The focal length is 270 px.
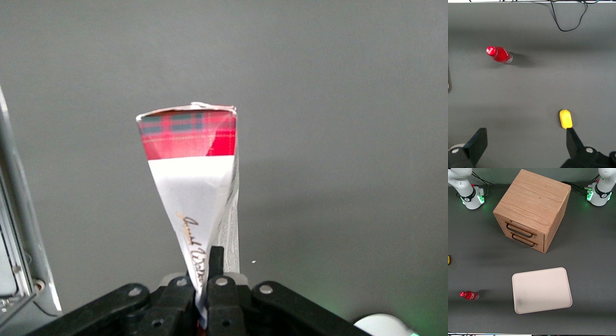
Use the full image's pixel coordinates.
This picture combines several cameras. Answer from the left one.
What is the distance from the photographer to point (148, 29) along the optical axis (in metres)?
0.49

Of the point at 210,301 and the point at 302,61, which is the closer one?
the point at 210,301

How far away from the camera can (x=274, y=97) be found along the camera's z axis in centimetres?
51.6

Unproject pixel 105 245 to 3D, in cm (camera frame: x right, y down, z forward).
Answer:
(-25.3, 15.4, 56.6)

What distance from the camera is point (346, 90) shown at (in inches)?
20.29

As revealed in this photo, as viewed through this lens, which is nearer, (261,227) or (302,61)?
(302,61)

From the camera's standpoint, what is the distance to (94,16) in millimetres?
488

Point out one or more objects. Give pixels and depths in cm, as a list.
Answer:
- red cookie box [190,184]: 12.5 cm

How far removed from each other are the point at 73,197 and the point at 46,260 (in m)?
0.16

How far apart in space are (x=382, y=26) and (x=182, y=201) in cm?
55.8

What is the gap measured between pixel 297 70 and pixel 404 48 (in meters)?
0.20

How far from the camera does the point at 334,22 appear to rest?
494 millimetres

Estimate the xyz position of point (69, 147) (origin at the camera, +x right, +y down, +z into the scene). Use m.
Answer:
(-0.307, -0.048, 0.529)

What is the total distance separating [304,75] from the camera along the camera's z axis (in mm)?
510

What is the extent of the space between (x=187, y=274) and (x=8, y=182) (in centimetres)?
58.5

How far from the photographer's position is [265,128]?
526mm

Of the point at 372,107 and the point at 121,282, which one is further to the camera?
the point at 121,282

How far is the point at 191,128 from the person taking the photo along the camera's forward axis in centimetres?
12.6
